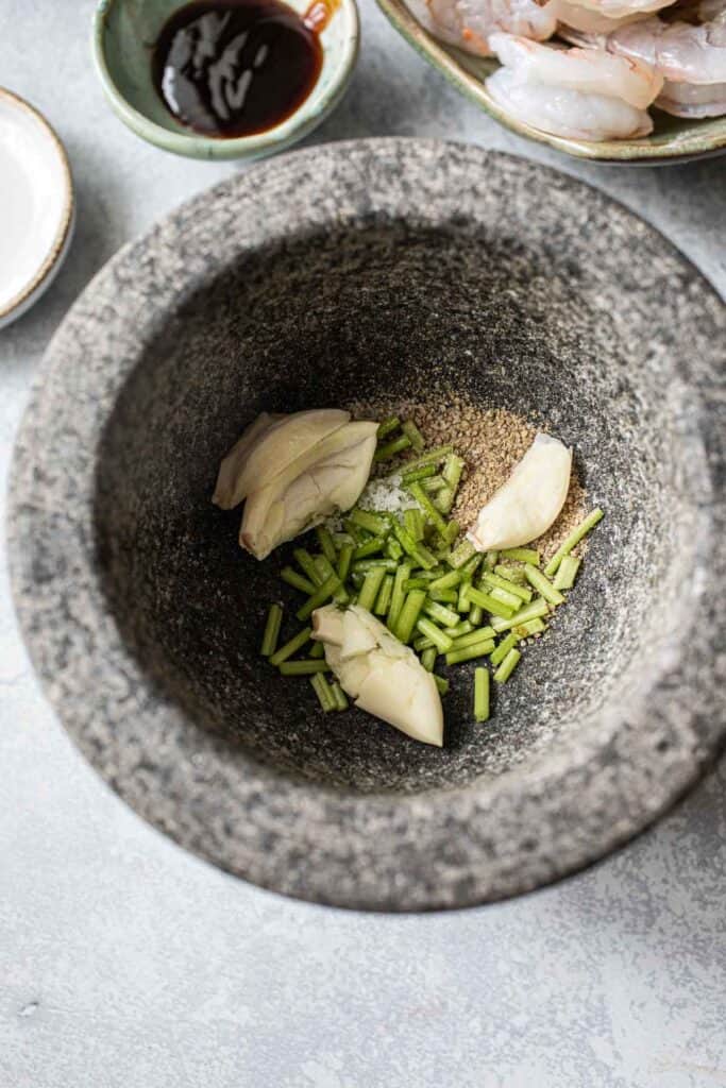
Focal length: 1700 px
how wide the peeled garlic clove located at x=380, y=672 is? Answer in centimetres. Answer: 1.5 cm
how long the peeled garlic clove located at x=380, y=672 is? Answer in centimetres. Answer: 3.5 cm
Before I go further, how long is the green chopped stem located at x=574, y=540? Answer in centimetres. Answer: 1.6 cm
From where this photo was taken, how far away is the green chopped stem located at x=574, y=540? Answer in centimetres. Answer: 33.3 cm
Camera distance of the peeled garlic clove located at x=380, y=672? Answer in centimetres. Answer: 32.3 cm
